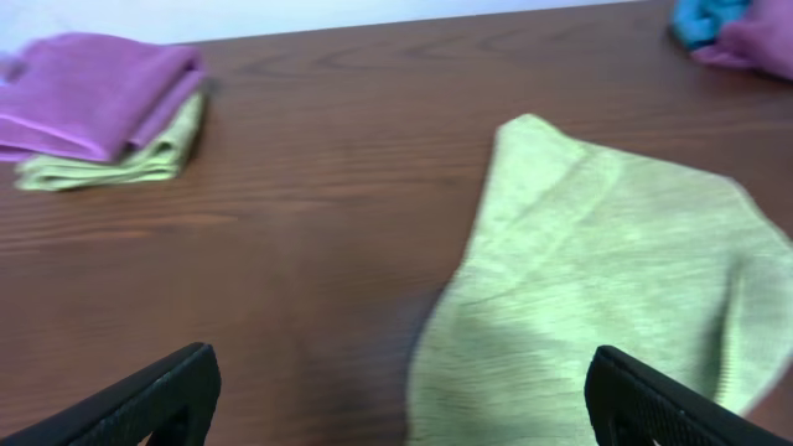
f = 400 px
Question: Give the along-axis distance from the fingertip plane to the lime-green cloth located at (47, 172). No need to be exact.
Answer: 22 centimetres

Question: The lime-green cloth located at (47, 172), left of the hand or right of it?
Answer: left

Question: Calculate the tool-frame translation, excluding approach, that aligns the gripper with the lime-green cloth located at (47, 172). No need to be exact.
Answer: 27 centimetres to the left; 3 centimetres down

